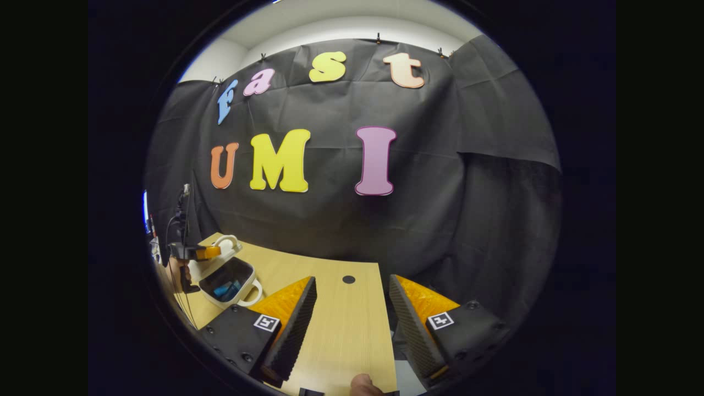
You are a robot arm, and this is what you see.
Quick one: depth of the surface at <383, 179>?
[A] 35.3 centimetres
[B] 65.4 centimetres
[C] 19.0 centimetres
B

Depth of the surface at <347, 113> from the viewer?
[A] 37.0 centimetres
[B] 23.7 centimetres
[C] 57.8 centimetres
C

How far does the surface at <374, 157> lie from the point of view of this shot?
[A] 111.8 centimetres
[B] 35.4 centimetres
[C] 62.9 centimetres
C

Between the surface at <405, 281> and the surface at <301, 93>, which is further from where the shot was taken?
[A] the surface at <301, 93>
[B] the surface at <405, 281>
A

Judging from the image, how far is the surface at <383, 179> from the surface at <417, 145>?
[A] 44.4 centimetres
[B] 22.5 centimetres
B

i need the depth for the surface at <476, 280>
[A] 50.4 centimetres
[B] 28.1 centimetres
A

